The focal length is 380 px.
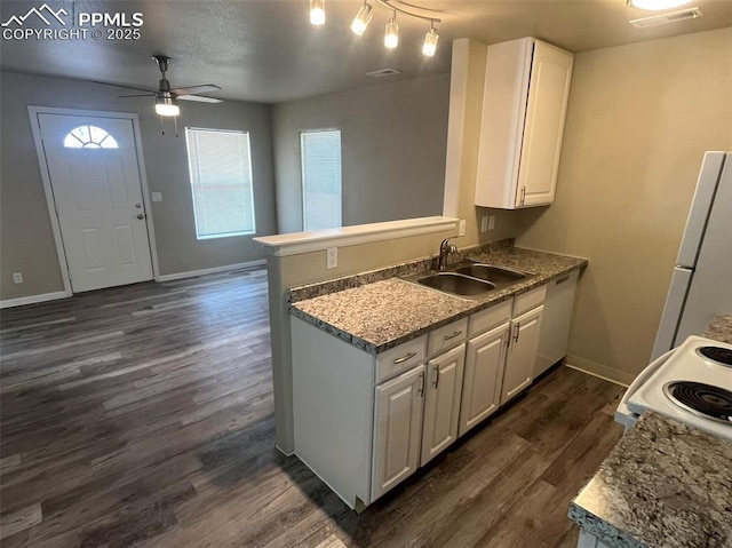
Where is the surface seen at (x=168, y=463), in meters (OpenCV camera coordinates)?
(-1.10, 1.06, 2.14)

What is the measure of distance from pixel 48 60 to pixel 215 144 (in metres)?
2.27

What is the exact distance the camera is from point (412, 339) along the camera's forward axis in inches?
66.8

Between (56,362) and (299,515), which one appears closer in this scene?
(299,515)

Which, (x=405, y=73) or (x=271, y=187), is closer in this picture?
(x=405, y=73)

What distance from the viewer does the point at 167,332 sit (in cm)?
376

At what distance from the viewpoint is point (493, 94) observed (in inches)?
103

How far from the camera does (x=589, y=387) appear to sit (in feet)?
9.54

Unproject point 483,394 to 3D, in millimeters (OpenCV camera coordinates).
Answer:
(697, 714, 2283)

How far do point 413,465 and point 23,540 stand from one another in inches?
70.5

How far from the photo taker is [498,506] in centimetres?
189

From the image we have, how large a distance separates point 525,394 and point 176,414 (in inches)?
96.2

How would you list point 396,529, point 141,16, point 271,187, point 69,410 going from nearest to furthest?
point 396,529 → point 141,16 → point 69,410 → point 271,187

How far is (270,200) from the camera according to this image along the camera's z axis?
6227 mm

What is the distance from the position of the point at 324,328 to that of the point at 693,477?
4.32 ft

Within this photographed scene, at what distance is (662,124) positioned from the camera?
2484 mm

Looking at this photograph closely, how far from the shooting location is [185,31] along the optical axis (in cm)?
244

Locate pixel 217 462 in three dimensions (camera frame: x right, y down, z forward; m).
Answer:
(-0.83, 1.06, 2.16)

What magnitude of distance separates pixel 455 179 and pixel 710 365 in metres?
1.78

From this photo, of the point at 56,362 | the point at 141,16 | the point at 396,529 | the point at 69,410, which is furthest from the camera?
the point at 56,362

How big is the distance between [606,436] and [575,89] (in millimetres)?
2394

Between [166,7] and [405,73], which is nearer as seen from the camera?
[166,7]

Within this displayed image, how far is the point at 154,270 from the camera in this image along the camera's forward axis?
5258 millimetres
